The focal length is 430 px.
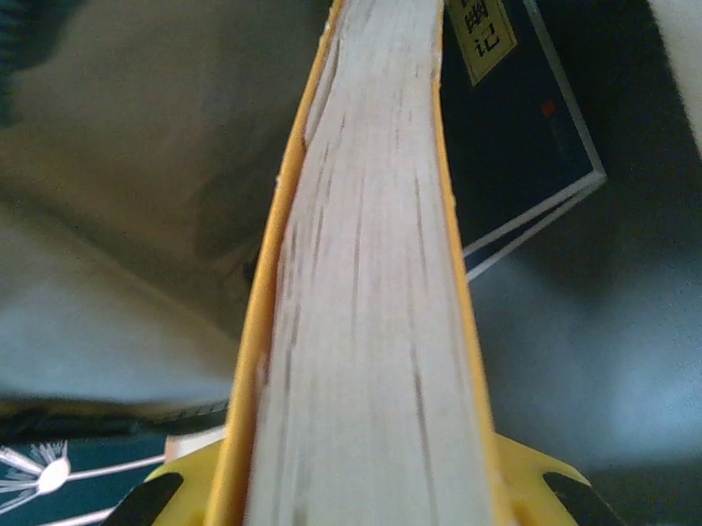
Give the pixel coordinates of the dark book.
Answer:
(516,110)

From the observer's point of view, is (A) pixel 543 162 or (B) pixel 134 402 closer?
(B) pixel 134 402

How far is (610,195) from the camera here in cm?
18.0

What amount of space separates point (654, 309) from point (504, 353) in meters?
0.07

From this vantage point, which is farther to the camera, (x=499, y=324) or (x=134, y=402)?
(x=499, y=324)

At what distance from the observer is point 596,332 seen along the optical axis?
0.18 metres

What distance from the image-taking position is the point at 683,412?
14.9cm

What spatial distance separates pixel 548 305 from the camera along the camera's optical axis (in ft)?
0.66

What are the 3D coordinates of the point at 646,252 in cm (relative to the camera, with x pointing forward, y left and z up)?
(16.6, -11.4, 0.6)

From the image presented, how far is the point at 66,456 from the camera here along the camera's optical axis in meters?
0.57

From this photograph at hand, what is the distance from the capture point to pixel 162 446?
62.0 cm

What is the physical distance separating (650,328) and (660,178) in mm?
58

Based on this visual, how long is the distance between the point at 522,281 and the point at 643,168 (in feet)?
0.23

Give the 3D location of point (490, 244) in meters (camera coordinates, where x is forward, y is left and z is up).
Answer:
(0.222, -0.072, 0.012)

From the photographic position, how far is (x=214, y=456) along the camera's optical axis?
0.221ft

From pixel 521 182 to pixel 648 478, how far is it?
0.423 feet

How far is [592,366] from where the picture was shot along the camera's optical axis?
0.586ft
